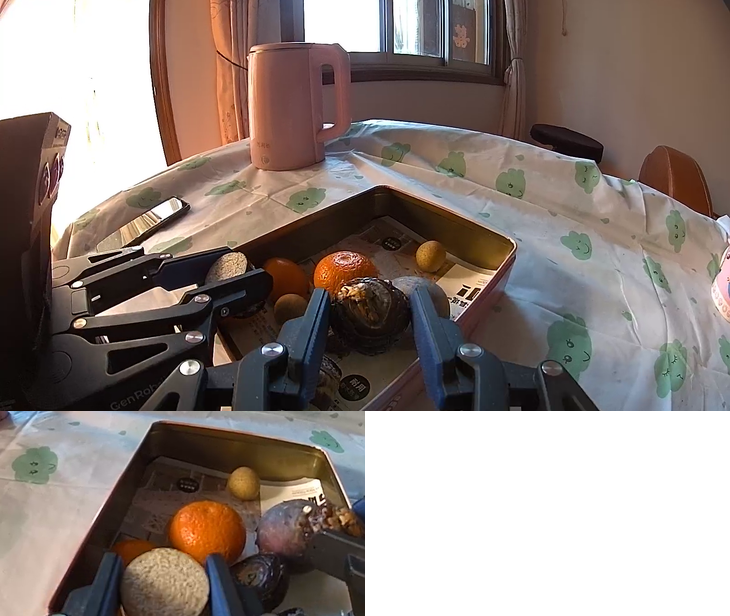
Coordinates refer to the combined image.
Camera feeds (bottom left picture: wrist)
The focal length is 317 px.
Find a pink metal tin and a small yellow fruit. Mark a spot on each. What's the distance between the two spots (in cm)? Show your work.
Pink metal tin: at (224, 438), depth ≈ 25.7 cm
Small yellow fruit: at (243, 482), depth ≈ 23.7 cm
Offset across the image ≈ 3.8 cm
Depth offset = 25.7 - 23.7 = 2.0 cm
Straight-line distance = √(offset across the image² + depth offset²) = √(3.8² + 2.0²) = 4.3 cm
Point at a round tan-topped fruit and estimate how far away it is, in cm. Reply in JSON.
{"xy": [165, 588], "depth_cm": 10.4}
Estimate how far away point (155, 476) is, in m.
0.264
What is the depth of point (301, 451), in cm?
24.6
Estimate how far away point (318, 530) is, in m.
0.118
